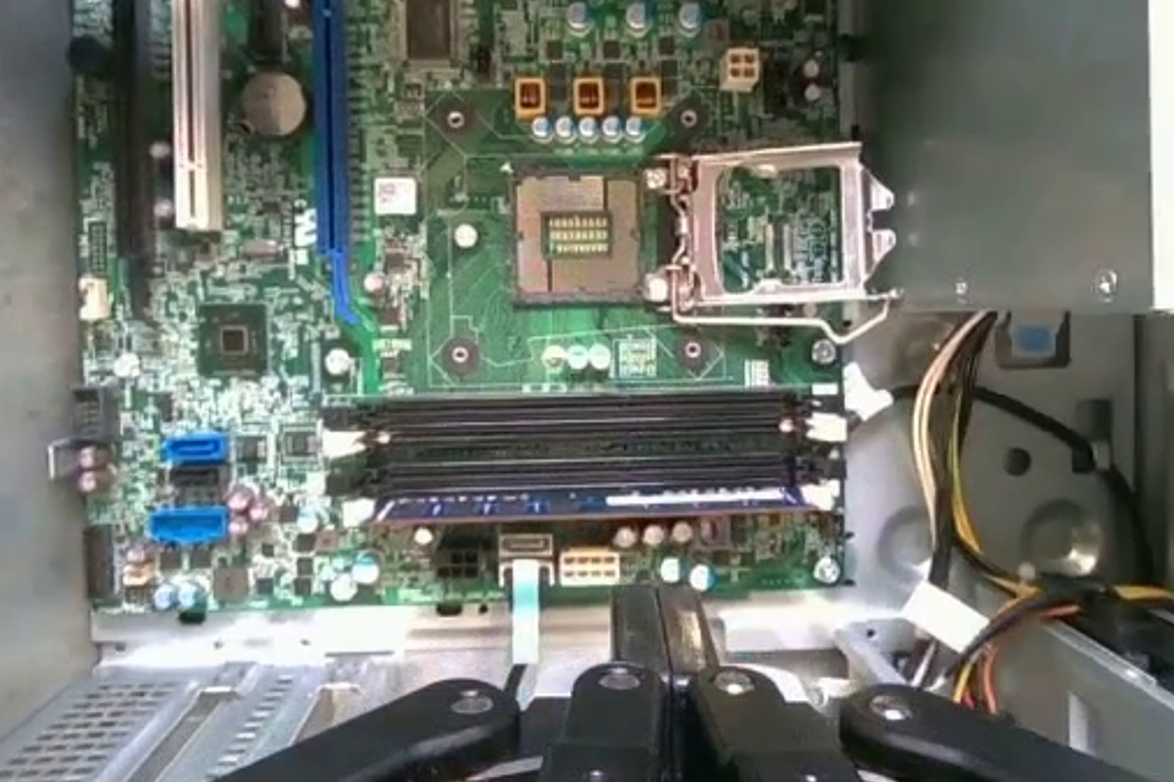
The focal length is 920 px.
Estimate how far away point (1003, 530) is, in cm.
31.6
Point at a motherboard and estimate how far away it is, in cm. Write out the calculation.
Location: (474, 193)
Edges: (80, 225), (859, 250)
Size in the image = sqrt((859 - 80)^2 + (250 - 225)^2) = 779 px
Physical size ≈ 24.3 cm
Distance = focal length * physical size / size in the image = 920 * 24.3 / 779 = 28.7 cm
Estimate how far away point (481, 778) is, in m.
0.102
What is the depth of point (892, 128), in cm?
27.7
